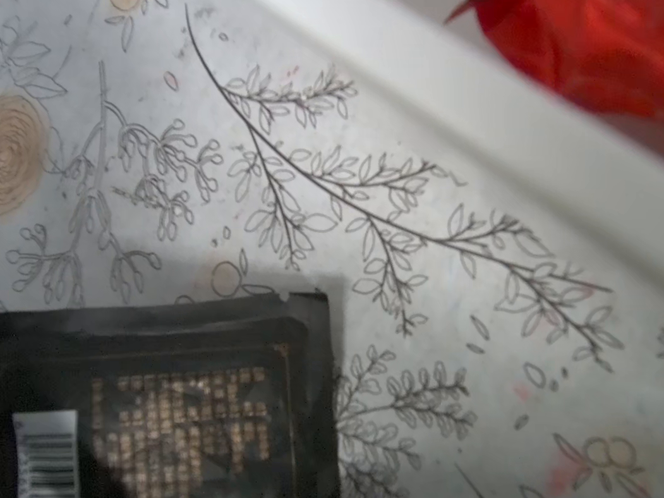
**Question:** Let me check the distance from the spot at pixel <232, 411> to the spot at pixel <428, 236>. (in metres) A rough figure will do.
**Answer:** ~0.06 m

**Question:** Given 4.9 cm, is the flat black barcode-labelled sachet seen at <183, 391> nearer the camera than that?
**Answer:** No

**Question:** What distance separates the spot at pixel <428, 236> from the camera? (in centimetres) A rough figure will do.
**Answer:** ~10 cm

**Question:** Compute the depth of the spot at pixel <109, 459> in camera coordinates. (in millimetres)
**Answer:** ~96 mm

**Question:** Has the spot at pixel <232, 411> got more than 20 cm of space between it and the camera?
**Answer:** No

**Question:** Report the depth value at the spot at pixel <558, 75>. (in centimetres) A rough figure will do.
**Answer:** ~6 cm

